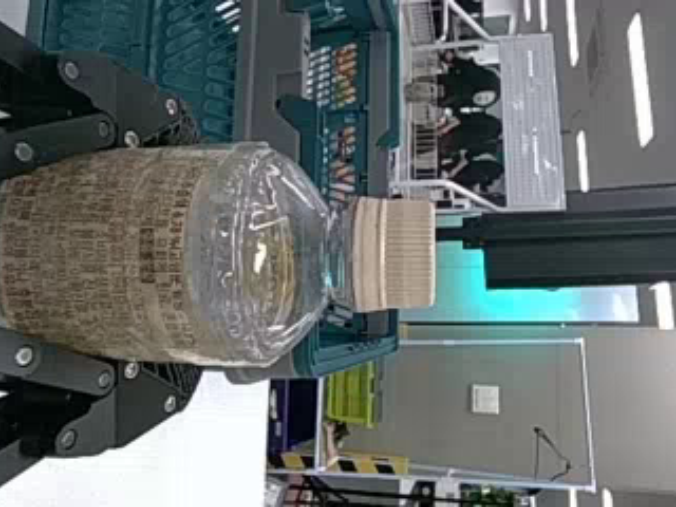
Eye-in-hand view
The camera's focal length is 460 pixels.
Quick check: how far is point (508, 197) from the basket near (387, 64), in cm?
110.8 centimetres
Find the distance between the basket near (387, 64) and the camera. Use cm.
60.4 centimetres
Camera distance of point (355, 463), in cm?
217.0 centimetres
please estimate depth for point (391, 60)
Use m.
0.606 metres
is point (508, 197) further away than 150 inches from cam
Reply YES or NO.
NO
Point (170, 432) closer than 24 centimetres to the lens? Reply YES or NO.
NO
